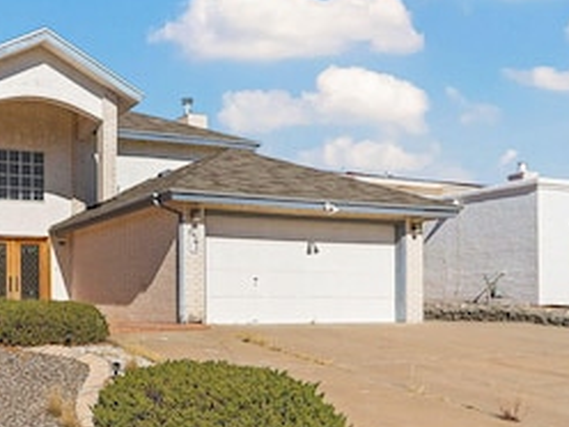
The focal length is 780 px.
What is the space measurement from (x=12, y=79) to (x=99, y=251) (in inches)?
199

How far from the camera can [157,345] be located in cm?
1311

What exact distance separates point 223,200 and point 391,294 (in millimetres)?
5814

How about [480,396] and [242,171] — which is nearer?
[480,396]

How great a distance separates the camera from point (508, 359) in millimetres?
13961

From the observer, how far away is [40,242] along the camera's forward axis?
851 inches

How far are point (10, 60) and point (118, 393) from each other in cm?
1474

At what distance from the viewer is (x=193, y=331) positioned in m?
15.4

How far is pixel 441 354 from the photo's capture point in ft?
46.0

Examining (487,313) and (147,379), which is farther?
(487,313)

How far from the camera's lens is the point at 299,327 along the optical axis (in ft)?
57.0

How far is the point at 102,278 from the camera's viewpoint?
2017cm

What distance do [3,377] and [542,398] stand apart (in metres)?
6.69

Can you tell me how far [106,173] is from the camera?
2094 cm

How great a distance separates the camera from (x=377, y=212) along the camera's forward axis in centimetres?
1970

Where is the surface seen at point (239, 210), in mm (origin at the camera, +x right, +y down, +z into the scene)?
(-1045, -79, 17921)

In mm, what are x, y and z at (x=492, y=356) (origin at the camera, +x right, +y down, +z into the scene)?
(3336, 2391, 14124)

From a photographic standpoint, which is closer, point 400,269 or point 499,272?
point 400,269

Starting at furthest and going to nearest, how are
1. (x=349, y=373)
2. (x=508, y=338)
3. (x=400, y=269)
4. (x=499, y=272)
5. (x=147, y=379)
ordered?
(x=499, y=272) > (x=400, y=269) > (x=508, y=338) > (x=349, y=373) > (x=147, y=379)

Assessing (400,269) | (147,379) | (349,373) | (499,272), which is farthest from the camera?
(499,272)

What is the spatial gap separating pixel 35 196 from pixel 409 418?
15.5 meters

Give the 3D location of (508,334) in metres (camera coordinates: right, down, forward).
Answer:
(4.60, 2.57, 18.14)

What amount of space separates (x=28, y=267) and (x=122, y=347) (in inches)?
421
